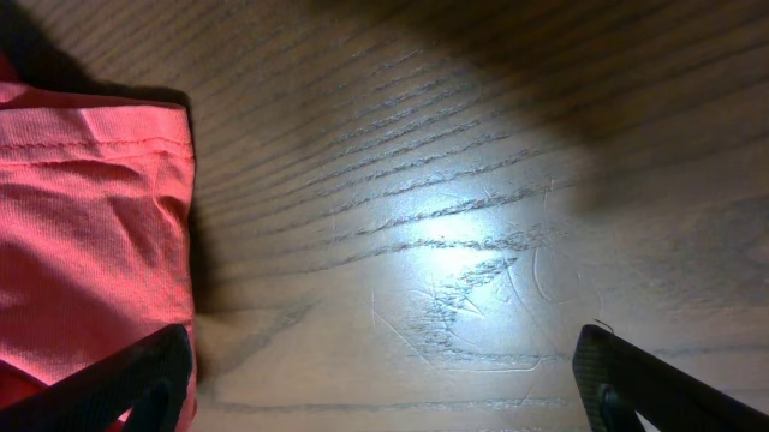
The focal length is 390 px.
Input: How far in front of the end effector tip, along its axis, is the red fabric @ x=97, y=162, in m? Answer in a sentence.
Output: Measured along the approach axis, the fingertips are short of the red fabric @ x=97, y=162 by 0.062 metres.
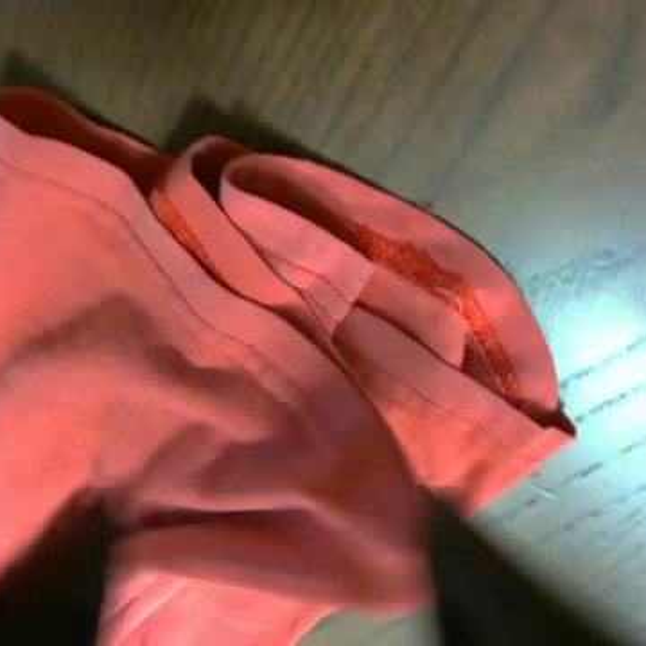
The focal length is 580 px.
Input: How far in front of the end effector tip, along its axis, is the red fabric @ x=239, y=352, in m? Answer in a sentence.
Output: Measured along the approach axis, the fingertips are short of the red fabric @ x=239, y=352 by 0.073 metres.
